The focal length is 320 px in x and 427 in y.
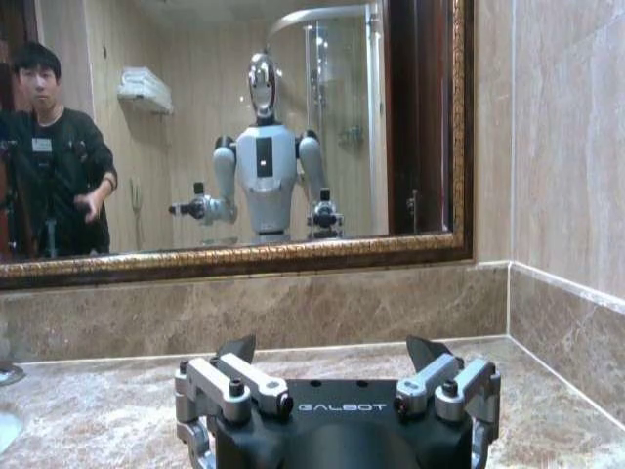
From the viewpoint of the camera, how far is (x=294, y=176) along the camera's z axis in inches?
59.72

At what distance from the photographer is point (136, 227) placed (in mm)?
2487

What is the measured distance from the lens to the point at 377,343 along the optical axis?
0.698 meters

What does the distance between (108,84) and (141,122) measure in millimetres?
396

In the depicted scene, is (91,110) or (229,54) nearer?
(91,110)

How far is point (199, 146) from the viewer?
2.953m

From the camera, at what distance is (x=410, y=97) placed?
170.6 centimetres

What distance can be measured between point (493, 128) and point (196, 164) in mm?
2743

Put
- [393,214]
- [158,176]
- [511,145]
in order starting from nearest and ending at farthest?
[511,145] → [393,214] → [158,176]

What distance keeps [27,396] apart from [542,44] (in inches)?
42.44

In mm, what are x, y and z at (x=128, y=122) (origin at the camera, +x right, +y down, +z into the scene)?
(-1437, -688, 2428)

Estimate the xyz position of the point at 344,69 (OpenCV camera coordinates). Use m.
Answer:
(0.226, -1.004, 2.466)

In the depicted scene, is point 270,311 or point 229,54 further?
point 229,54

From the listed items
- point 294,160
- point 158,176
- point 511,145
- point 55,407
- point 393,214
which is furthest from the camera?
point 158,176

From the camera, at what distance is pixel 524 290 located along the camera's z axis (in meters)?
0.634

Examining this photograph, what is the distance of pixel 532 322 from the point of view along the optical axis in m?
0.614

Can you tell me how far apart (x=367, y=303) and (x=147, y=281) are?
19.19 inches

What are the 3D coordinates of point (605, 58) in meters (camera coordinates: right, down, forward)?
(0.417, -0.198, 0.453)

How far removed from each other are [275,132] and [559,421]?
50.38 inches

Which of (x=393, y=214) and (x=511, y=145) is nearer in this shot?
(x=511, y=145)

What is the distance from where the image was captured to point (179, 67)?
114.48 inches

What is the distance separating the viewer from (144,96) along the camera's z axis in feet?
7.893

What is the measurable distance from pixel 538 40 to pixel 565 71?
0.089 metres
